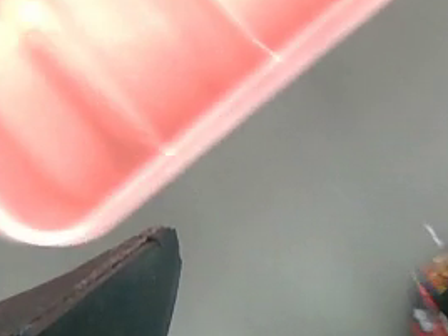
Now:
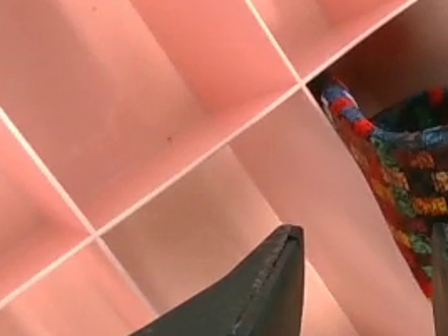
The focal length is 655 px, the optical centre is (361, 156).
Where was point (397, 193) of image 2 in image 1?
moved
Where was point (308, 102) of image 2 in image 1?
moved
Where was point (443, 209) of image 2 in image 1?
moved
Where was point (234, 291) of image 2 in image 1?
on the gripper
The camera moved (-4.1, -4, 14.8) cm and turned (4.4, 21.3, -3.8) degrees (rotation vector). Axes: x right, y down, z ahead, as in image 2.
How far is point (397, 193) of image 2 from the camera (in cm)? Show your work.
Match in image 1: it moved, so can't triangulate
Estimated depth ~ 14.7 cm
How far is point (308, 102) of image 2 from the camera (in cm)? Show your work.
Match in image 1: it moved, so can't triangulate
Estimated depth ~ 18.0 cm
